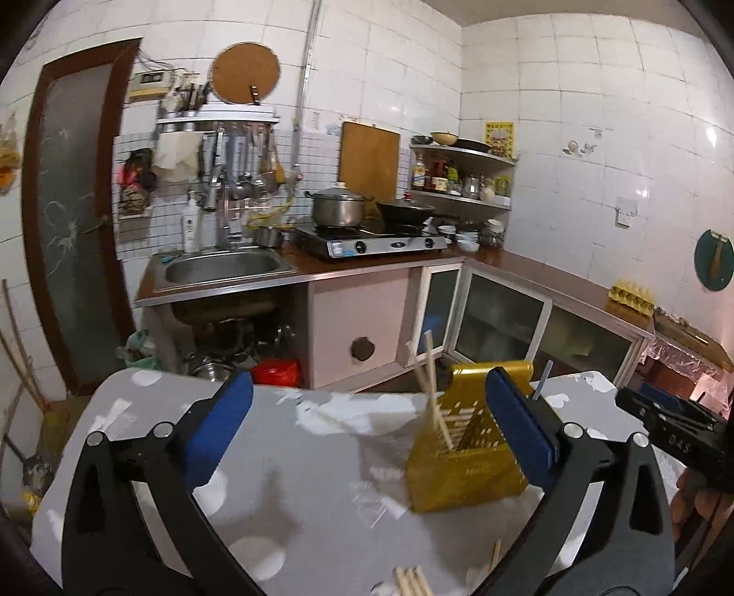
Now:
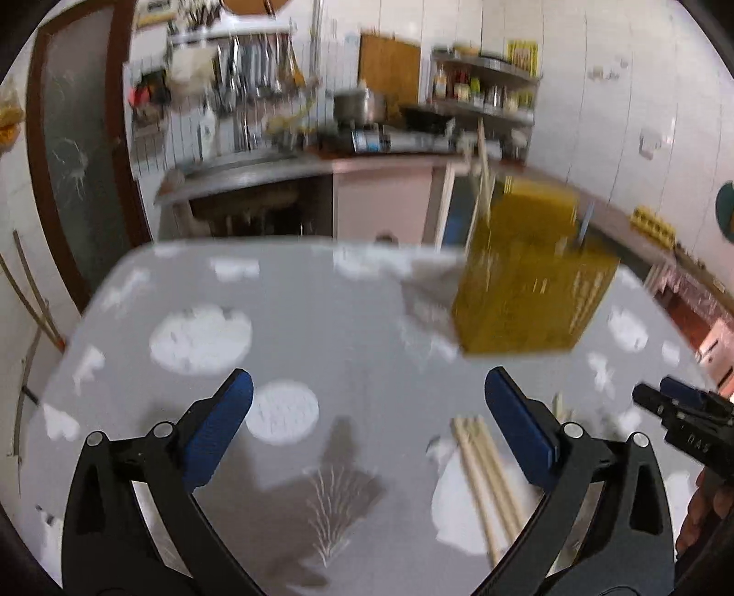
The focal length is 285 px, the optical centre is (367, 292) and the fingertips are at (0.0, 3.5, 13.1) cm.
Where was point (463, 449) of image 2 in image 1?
[402, 589]
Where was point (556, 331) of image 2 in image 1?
[503, 484]
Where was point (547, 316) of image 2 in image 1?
[494, 475]
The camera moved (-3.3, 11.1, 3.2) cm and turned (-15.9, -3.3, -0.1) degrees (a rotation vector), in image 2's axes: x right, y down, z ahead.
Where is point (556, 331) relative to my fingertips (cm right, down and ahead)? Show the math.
In image 1: (503, 484)
Lens distortion: too large to triangulate
Depth by eye ≈ 25.4 cm
Right of the camera ≈ 20.3 cm
Down from the camera ≈ 4.2 cm
From the fingertips = (right, down, depth) - fingertips = (20.3, 4.2, 25.4) - (0.0, 3.5, 13.1) = (20.3, 0.7, 12.3) cm
Between the fingers? no
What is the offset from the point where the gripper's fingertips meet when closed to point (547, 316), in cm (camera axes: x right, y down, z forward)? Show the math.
In image 1: (494, 475)
Lens distortion: too large to triangulate
Depth by eye ≈ 24.0 cm
Right of the camera ≈ 17.8 cm
Down from the camera ≈ 2.4 cm
From the fingertips = (right, down, depth) - fingertips = (17.8, 2.4, 24.0) - (0.0, 3.5, 13.1) = (17.8, -1.1, 10.9) cm
Between the fingers? no
